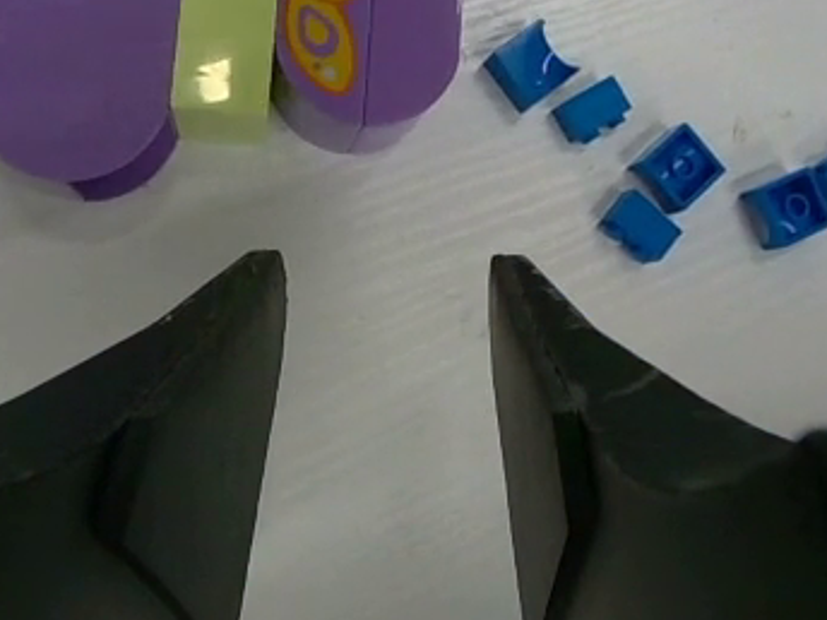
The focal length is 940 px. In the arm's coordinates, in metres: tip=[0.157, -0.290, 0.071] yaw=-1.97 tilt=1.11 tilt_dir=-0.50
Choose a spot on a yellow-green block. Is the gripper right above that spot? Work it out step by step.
Yellow-green block: pixel (224, 56)
Spot straight below the gripper: (351, 304)
Gap right in the picture ~ -0.029 m
Gap up in the picture ~ 0.046 m
Picture right, in the arm's axes = (cos(yaw), sin(yaw)) = (cos(-1.97), sin(-1.97)) = (-0.389, -0.921)
Picture up, in the arm's axes = (-sin(yaw), cos(yaw)) = (0.921, -0.389)
Move = gap right * picture right + gap up * picture up = -0.029 * (-0.389, -0.921) + 0.046 * (0.921, -0.389) = (0.054, 0.009) m
Target = tip + move = (0.157, -0.290) + (0.054, 0.009) = (0.211, -0.281) m
Length of the move = sqrt(0.054**2 + 0.009**2) = 0.055 m
Lined up (within 0.02 m)? 0.055 >= 0.02, so no
